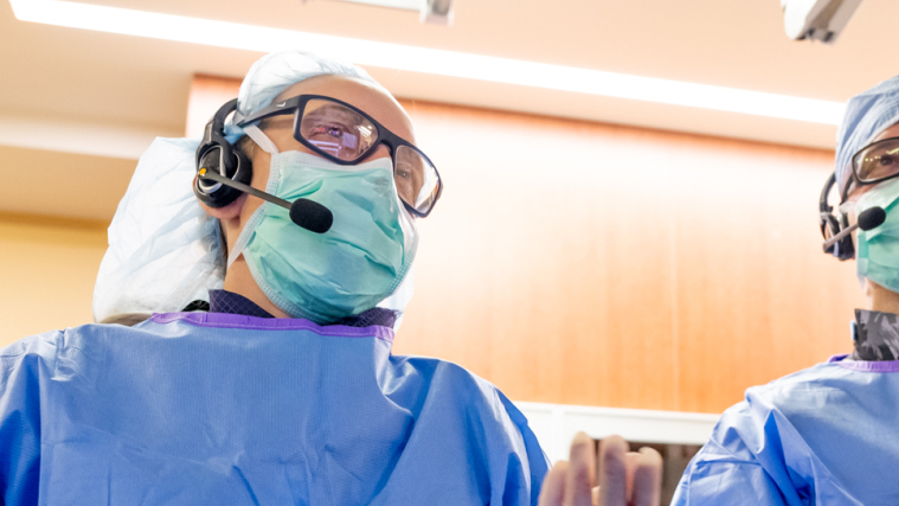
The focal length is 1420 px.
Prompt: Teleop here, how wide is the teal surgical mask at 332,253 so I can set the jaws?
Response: 0.5 ft

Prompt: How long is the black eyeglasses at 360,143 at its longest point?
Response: 0.6 ft

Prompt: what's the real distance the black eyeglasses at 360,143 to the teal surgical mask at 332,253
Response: 0.4 ft

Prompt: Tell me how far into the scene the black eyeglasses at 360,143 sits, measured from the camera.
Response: 4.5 ft

